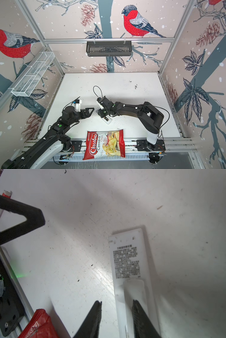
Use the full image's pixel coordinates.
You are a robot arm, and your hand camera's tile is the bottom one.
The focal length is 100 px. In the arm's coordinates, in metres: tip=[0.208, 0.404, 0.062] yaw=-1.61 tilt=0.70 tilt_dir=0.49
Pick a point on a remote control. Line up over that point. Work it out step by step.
Remote control: pixel (128, 252)
Where the gripper would land: (125, 295)
Gap right in the image ≈ 0.005 m
Gap up in the image ≈ 0.048 m
Image right, in the arm's axes = (cos(yaw), sin(yaw)) = (cos(-1.61), sin(-1.61)) = (-0.039, -0.999)
Image up, in the arm's axes = (-sin(yaw), cos(yaw)) = (0.999, -0.039)
Move = gap right × image right + gap up × image up = 0.005 × (-0.039, -0.999) + 0.048 × (0.999, -0.039) = (0.048, -0.007) m
Target = tip + move = (0.208, 0.404) + (0.048, -0.007) = (0.256, 0.397) m
Distance to move = √(0.048² + (-0.007)²) = 0.049 m
Already lined up (within 0.02 m)? 0.049 ≥ 0.02, so no
